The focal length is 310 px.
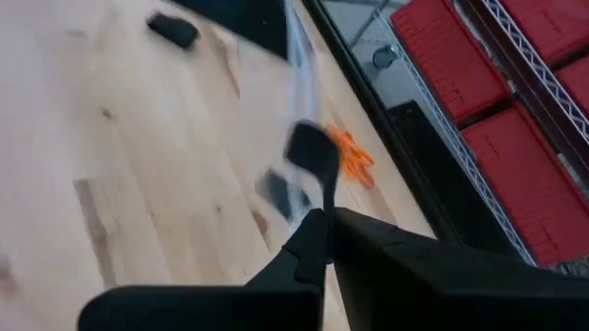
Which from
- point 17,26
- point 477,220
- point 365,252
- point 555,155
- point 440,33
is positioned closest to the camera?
point 365,252

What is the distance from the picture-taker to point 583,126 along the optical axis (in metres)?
0.84

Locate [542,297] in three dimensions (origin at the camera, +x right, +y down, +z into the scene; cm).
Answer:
(2.9, 1.5, 3.5)

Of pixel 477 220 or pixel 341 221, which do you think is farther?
pixel 477 220

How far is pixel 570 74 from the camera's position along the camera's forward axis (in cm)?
87.4

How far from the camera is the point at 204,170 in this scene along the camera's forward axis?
30.0cm

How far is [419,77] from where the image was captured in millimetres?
1237

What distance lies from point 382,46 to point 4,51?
5.678 feet

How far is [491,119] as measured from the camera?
1.11 meters

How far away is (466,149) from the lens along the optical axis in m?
1.13

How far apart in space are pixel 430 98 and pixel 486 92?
186mm

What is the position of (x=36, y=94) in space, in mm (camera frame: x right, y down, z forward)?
(-219, -60, 262)

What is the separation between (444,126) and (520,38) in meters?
0.36

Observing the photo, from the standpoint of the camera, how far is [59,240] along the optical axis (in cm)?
22.5

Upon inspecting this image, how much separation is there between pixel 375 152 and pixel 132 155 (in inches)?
11.58

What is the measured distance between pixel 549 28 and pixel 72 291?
1.24 metres

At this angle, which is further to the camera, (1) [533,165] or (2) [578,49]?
(1) [533,165]

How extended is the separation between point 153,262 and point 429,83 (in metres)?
1.23

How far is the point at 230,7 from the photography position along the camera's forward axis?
14.5 cm

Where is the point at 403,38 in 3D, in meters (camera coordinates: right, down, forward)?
(0.447, -0.517, 1.263)

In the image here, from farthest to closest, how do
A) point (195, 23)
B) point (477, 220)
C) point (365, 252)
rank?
point (477, 220) > point (195, 23) > point (365, 252)

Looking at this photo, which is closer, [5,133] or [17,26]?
[5,133]

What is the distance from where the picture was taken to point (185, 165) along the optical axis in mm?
294
